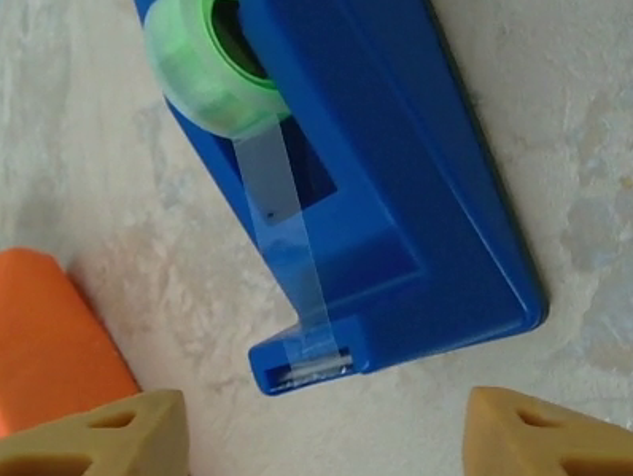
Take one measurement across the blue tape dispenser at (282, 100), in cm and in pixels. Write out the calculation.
Real size ≈ 8.1 cm
Opposite edges: (184, 133), (447, 46)
Apparent size = √((447 - 184)² + (133 - 46)²) = 277 px
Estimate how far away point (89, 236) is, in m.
0.37
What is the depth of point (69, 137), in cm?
38.3
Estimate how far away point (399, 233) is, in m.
0.15
